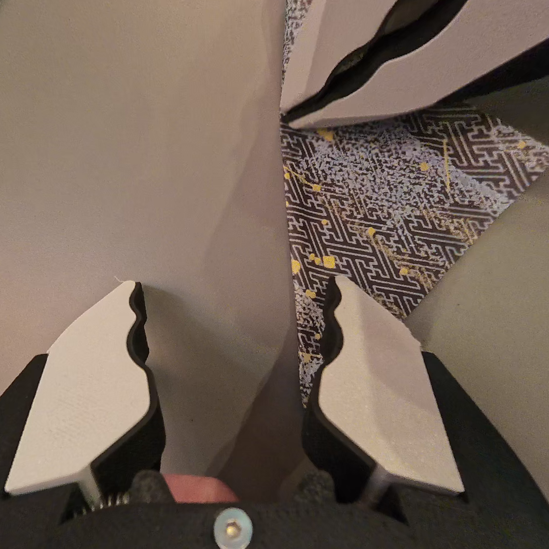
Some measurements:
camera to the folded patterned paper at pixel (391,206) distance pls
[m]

0.155

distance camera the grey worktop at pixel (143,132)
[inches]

5.8

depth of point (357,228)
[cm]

15.2

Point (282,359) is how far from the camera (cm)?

13.9

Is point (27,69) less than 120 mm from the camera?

No

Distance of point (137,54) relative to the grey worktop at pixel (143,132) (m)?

0.037

